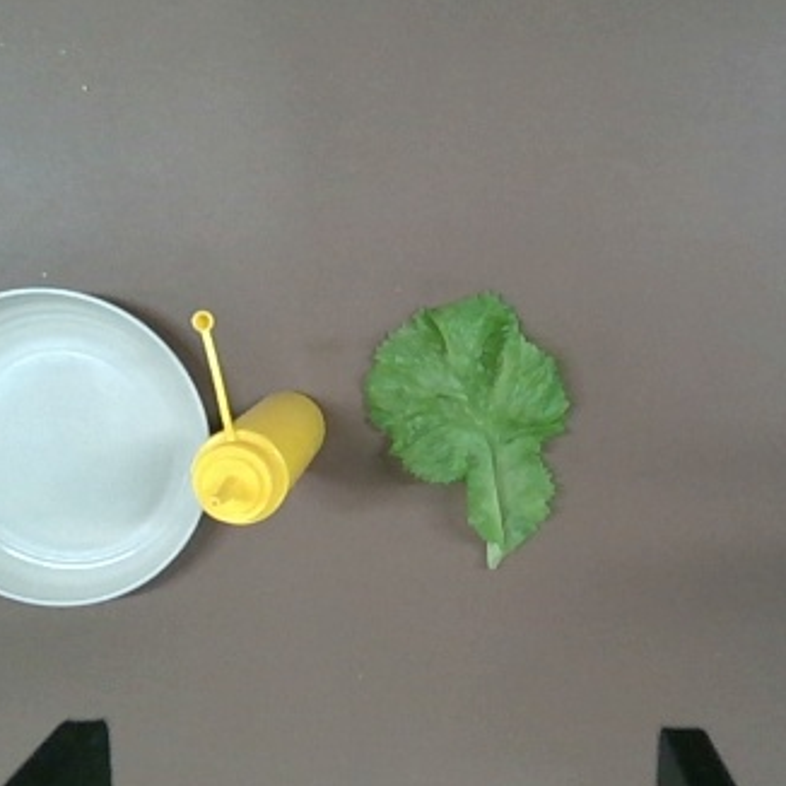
(1) A point further along the ray from the yellow squeeze bottle at column 247, row 466 past the green lettuce leaf lies on which side of the green lettuce leaf, left or right?
(a) right
(b) left
Solution: (a)
(2) If the yellow squeeze bottle at column 247, row 466 slid steadily leftward across the picture while the green lettuce leaf stayed put, would their side-to-side gap shrink at first?
(a) no
(b) yes
Solution: (a)
